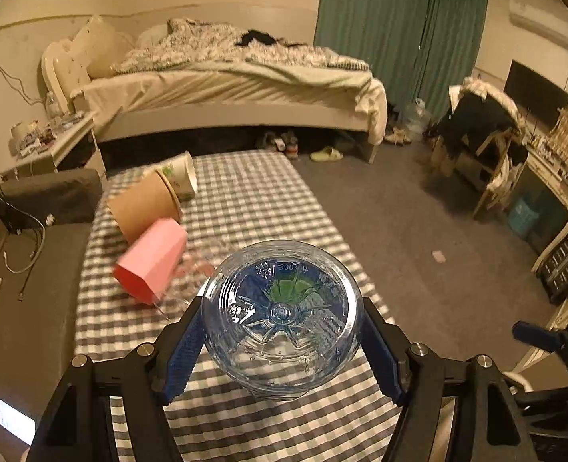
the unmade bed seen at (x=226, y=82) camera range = 1124 mm
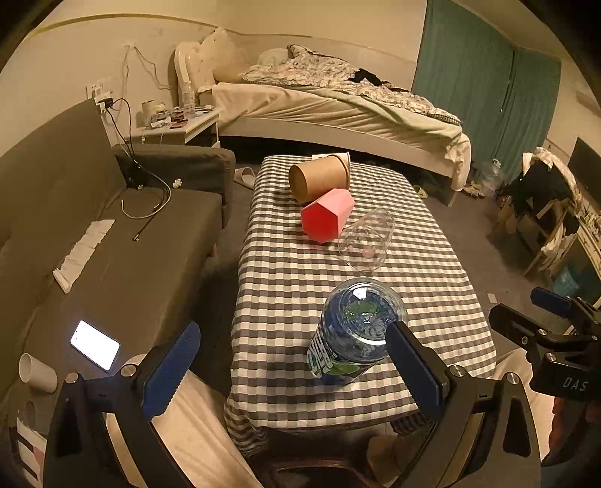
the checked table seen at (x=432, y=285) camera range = 326 mm
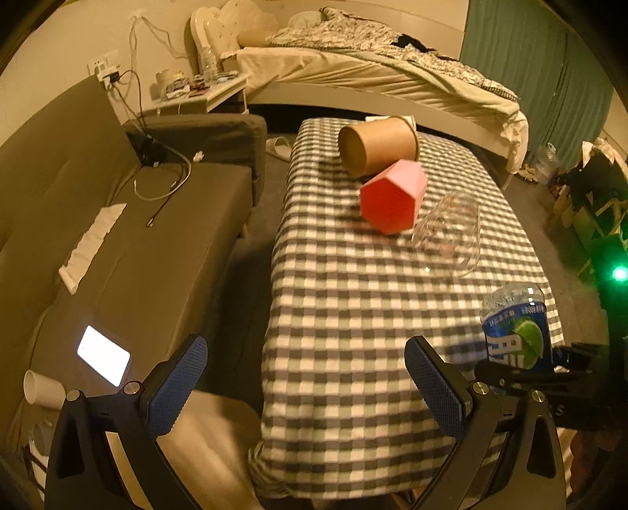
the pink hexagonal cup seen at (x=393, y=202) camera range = 228 mm
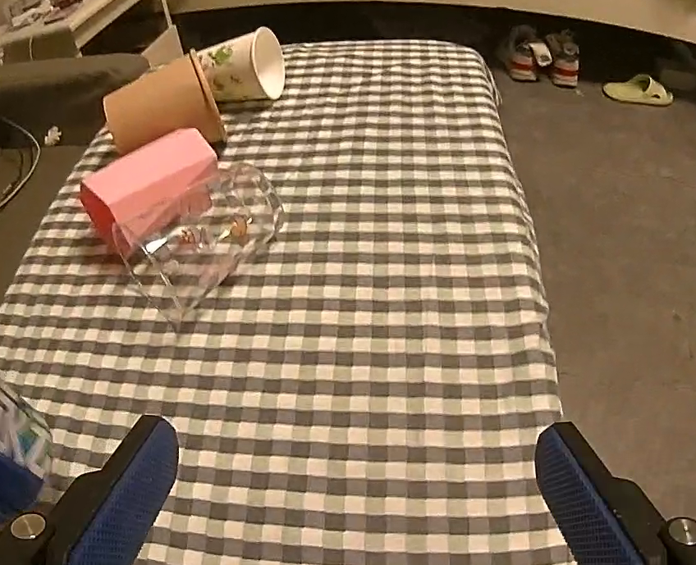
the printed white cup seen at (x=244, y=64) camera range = 419 mm
